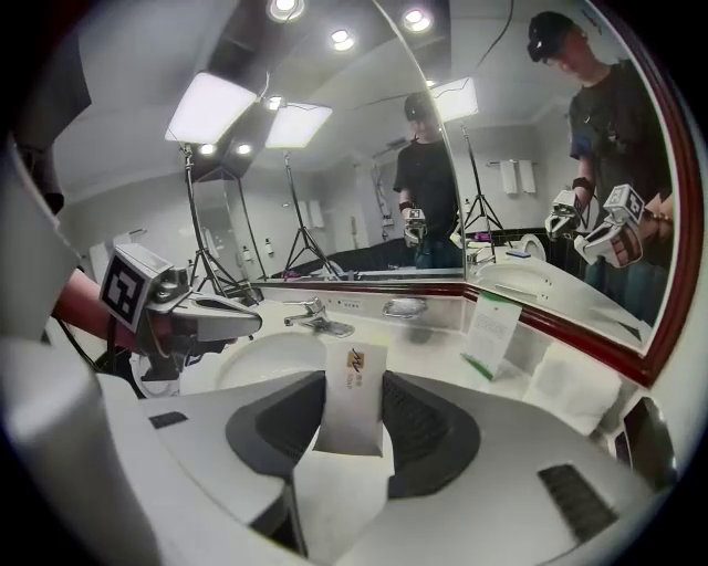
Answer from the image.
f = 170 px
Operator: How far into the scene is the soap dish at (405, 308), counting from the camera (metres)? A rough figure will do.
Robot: 0.41 metres
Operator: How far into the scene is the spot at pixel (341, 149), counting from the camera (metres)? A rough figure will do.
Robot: 1.76 metres
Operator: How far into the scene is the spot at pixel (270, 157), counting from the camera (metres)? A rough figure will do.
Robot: 1.49 metres
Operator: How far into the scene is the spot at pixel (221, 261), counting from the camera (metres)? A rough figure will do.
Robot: 1.55 metres
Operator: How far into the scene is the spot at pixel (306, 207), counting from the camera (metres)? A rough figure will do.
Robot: 1.96 metres
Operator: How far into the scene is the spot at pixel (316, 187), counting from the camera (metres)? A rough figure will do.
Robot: 2.05 metres
